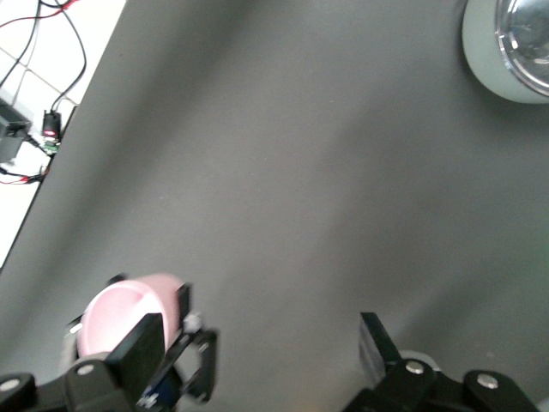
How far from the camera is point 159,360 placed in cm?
14.6

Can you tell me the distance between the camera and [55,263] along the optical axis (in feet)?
2.686

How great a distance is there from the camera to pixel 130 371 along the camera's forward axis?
119 millimetres

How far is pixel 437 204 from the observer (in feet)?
2.056

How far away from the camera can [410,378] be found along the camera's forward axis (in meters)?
0.099

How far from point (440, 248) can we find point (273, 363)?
477 millimetres

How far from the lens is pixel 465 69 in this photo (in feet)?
1.796

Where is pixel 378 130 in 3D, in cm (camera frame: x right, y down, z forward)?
(18.5, -13.8, 60.1)

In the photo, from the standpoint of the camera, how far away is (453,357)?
2.388ft

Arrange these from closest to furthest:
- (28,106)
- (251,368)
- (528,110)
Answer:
(528,110), (28,106), (251,368)

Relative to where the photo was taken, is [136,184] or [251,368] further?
[251,368]

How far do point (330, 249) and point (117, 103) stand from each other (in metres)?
0.524

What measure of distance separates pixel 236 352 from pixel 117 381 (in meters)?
0.769

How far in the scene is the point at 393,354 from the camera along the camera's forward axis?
0.375 feet

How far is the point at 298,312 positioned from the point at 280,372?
190 mm

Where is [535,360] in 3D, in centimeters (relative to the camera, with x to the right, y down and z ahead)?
(54.9, 32.4, 69.9)

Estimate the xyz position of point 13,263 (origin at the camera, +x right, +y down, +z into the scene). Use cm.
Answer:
(-67.5, 14.5, 84.1)

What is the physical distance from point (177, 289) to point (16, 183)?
2.115ft

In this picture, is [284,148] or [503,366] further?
[503,366]

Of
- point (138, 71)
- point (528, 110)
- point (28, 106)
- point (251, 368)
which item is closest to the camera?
point (528, 110)

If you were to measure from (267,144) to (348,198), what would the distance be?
19.0 centimetres

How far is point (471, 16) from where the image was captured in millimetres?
476

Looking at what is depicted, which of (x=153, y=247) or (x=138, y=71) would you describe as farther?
(x=153, y=247)
